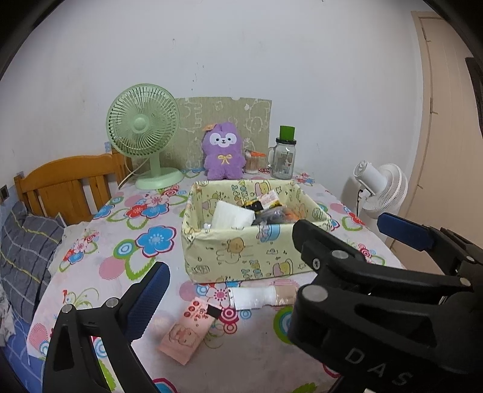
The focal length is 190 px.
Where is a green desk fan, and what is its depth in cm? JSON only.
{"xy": [145, 133], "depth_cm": 40.9}
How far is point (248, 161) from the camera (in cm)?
65.0
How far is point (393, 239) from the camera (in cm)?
105.8
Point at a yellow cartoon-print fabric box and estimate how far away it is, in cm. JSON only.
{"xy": [241, 254], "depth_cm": 22.3}
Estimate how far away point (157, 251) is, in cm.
30.5
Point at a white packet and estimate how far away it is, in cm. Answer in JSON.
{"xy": [232, 215], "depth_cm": 27.9}
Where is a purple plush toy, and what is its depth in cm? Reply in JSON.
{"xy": [223, 154], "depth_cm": 57.9}
